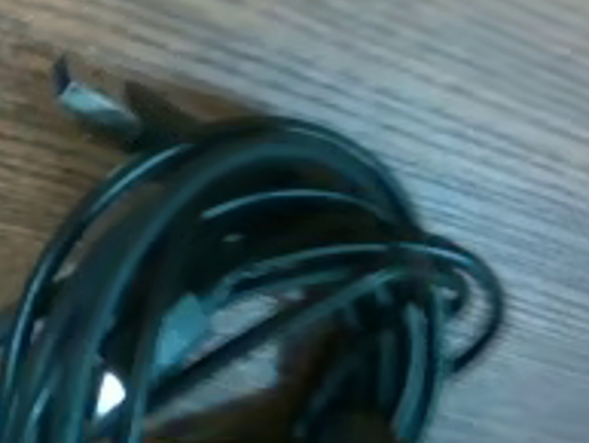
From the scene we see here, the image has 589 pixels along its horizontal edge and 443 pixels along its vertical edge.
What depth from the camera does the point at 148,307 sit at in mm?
140

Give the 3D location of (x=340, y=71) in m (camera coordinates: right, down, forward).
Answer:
(0.008, -0.027, 0.182)

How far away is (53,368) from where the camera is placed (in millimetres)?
135

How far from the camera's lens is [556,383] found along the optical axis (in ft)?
0.736

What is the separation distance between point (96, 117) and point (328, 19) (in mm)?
47

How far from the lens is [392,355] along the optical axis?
17.8 centimetres

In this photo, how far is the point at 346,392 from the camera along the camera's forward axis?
183mm

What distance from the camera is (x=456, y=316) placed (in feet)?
0.669

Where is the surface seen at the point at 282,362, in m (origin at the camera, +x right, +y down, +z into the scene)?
(-0.003, 0.025, 0.187)

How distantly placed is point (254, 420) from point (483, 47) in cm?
8.2

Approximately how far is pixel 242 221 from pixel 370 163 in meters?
0.027

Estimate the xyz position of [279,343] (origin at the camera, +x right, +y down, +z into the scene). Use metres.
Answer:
(-0.004, 0.022, 0.186)

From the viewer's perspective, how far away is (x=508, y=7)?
0.199m

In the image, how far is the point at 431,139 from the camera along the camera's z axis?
19.5 cm

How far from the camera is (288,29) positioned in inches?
6.88
